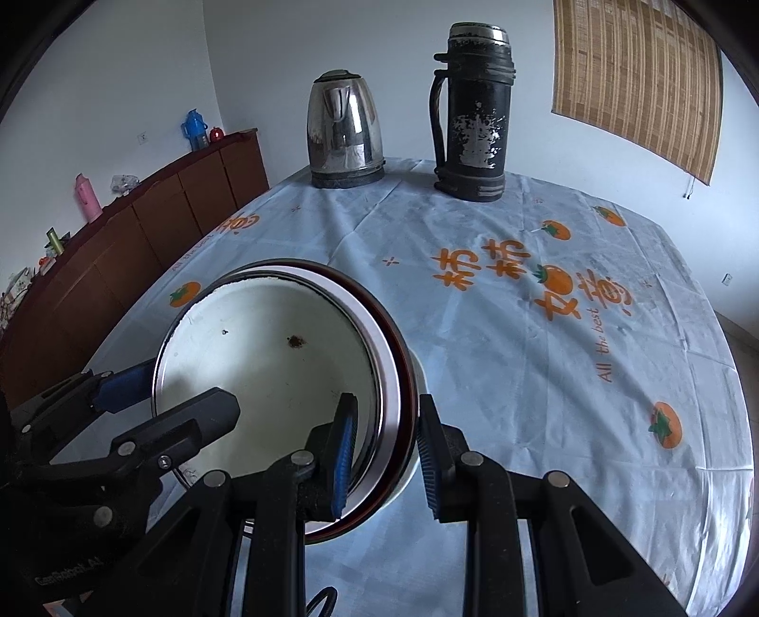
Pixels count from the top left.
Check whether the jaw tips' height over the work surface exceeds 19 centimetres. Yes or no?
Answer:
No
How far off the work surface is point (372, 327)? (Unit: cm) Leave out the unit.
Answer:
12.6
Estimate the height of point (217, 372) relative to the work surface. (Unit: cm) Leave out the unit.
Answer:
9.8
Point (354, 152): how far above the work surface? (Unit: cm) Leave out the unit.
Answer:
6.6
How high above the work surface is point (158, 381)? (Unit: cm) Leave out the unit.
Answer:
11.9
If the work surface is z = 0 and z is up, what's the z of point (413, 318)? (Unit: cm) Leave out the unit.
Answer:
0.0
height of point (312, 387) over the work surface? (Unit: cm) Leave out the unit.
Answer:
8.6
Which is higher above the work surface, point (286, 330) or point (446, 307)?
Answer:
point (286, 330)
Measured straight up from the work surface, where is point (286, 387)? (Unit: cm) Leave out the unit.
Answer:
8.5
